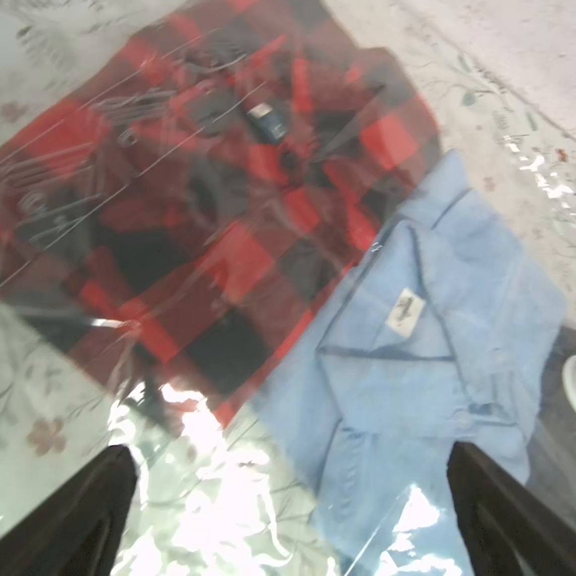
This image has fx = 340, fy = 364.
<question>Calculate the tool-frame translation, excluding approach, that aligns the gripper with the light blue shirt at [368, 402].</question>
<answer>To line the gripper up with the light blue shirt at [368, 402] in its own frame, it should move 1.9 inches to the right and 3.9 inches down.</answer>
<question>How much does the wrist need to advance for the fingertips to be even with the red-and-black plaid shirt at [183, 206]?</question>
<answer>Something like 6.1 inches.</answer>
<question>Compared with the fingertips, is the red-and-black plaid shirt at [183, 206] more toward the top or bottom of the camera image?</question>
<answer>The red-and-black plaid shirt at [183, 206] is nearer the top of the camera image than the fingertips.</answer>
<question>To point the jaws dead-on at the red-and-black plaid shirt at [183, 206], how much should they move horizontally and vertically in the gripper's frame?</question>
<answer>Shift 3.0 inches to the left and 0.9 inches up.</answer>
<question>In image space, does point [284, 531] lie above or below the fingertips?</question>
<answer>In the shot, point [284, 531] is below the fingertips.</answer>
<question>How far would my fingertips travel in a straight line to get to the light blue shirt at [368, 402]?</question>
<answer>Approximately 6.2 inches.</answer>
